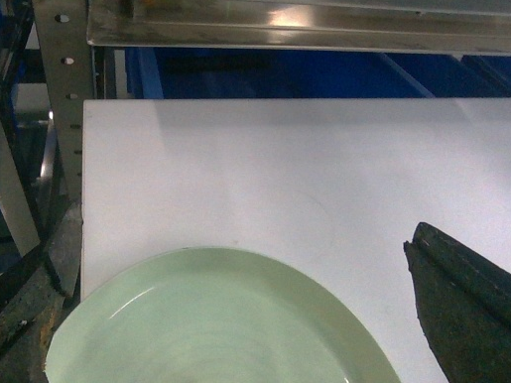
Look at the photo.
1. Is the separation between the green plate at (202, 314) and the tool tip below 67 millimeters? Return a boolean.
False
